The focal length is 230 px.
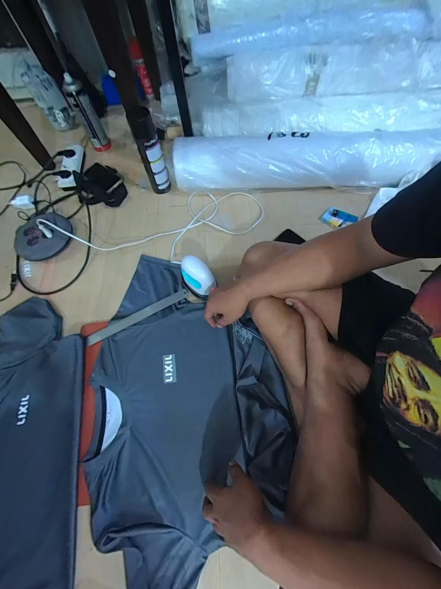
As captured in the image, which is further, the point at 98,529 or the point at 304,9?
the point at 304,9

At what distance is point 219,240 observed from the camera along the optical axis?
2.330 ft

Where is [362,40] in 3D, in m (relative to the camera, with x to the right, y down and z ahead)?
(0.396, -0.707, 0.648)

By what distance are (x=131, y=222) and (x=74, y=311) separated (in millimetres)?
332

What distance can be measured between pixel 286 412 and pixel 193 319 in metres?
0.305

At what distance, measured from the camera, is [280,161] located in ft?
2.256

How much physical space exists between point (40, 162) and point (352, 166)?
105.1 cm

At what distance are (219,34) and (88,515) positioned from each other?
4.059 feet

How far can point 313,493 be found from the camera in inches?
13.98

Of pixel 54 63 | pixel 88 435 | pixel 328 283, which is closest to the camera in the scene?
pixel 328 283

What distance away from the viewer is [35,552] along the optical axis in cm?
43.4

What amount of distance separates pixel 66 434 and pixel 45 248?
0.496 meters

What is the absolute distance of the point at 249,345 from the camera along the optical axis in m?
0.580

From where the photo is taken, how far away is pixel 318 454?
39.1 cm

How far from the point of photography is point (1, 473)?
0.488 m

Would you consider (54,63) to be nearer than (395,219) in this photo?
No

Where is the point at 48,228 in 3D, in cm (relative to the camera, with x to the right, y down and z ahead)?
(-49.8, -18.9, 67.1)

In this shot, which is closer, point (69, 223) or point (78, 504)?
point (78, 504)

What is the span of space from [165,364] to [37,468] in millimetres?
333

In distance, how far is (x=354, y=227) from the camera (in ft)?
1.273

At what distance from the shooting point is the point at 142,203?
0.786 m

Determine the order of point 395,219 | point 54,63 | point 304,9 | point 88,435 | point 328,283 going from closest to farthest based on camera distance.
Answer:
point 395,219, point 328,283, point 88,435, point 304,9, point 54,63

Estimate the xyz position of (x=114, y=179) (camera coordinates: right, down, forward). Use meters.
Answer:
(-0.366, -0.395, 0.801)
